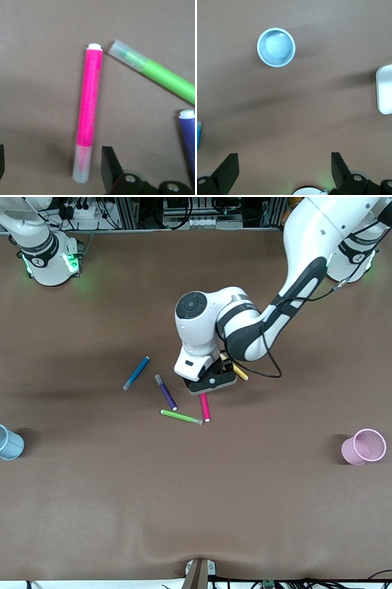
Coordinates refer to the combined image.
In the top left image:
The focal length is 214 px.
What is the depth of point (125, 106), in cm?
21.1
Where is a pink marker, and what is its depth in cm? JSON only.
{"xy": [87, 113], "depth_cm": 20.4}
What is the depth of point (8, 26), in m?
0.221
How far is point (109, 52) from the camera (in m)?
0.206
